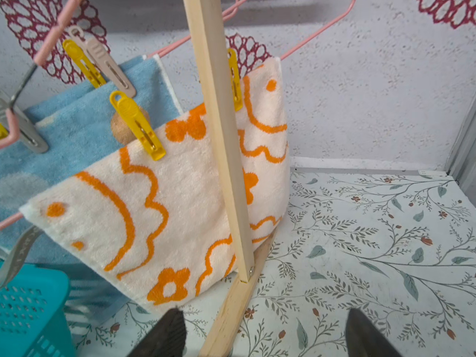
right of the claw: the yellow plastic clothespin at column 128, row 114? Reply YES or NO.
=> NO
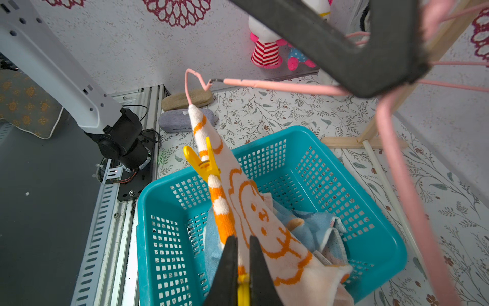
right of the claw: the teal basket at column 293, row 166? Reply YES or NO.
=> YES
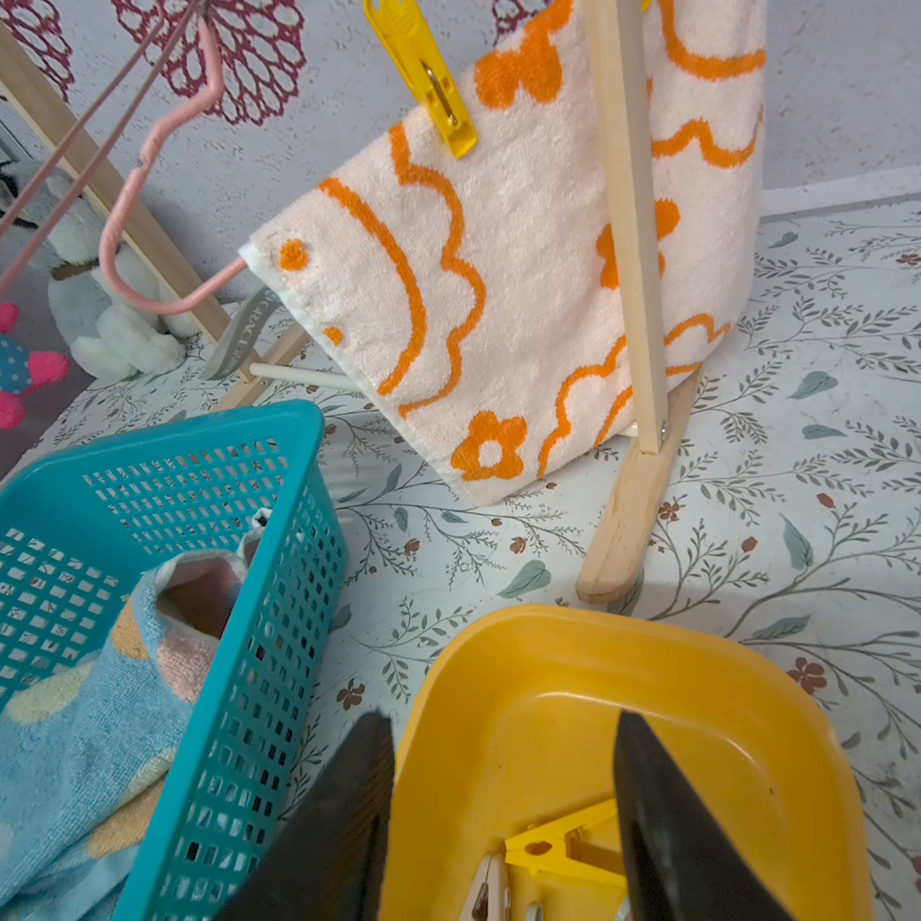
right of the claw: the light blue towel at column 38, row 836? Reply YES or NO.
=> NO
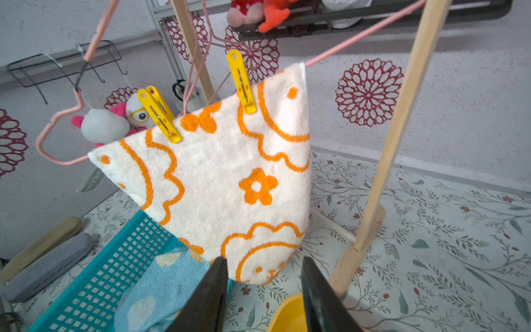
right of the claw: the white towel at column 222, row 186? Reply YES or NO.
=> NO
